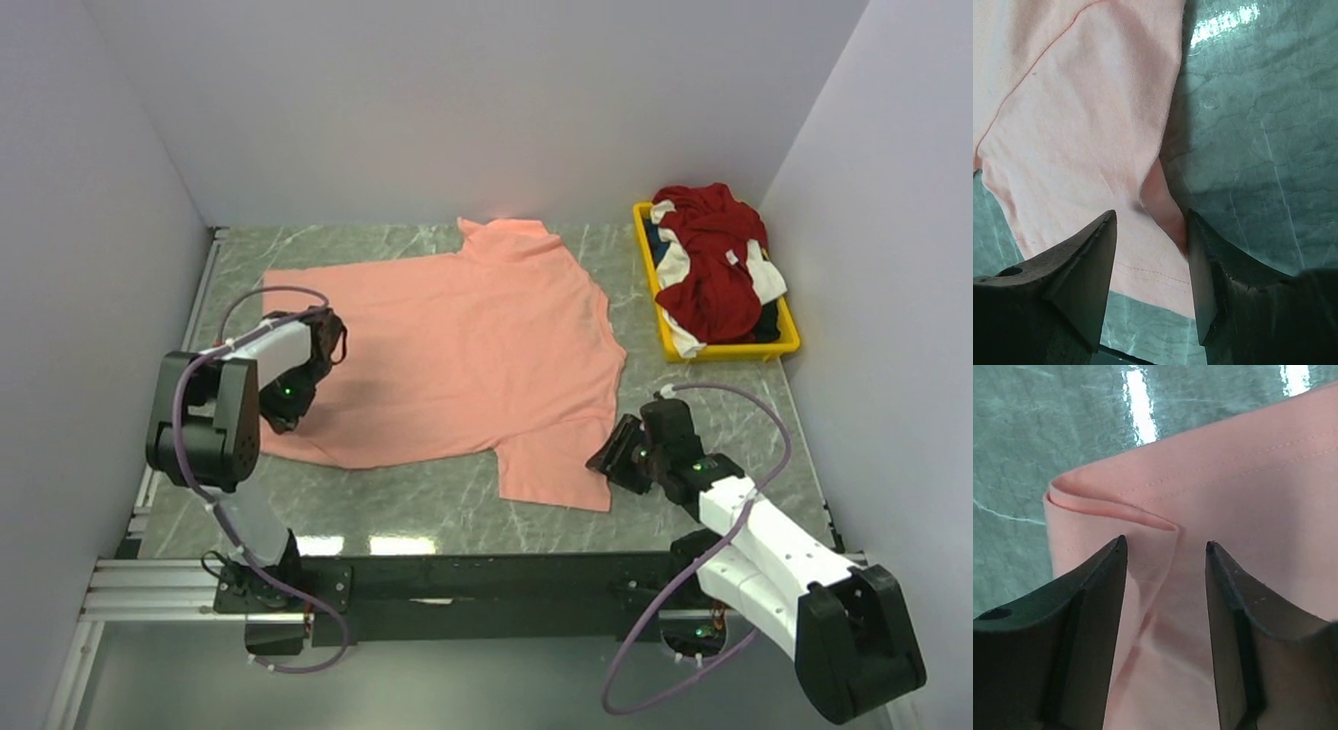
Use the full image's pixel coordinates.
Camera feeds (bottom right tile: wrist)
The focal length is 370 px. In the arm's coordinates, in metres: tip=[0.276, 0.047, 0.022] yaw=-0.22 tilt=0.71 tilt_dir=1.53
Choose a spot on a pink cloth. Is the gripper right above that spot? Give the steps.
Pink cloth: pixel (1333, 464)
Going straight down, the gripper lands at: (1171, 540)
Error right in the picture ≈ 0.064 m
Error up in the picture ≈ 0.035 m
Picture right, in the arm's axes = (cos(yaw), sin(yaw)) = (cos(-0.22), sin(-0.22)) = (0.976, -0.218)
Picture up, in the arm's axes = (-sin(yaw), cos(yaw)) = (0.218, 0.976)
Move = error right × picture right + error up × picture up = 0.064 × (0.976, -0.218) + 0.035 × (0.218, 0.976) = (0.070, 0.020) m
Target = tip + move = (0.276, 0.047) + (0.070, 0.020) = (0.346, 0.067) m
Distance to move = √(0.070² + 0.020²) = 0.073 m
Lined up (within 0.02 m)? 0.073 ≥ 0.02, so no
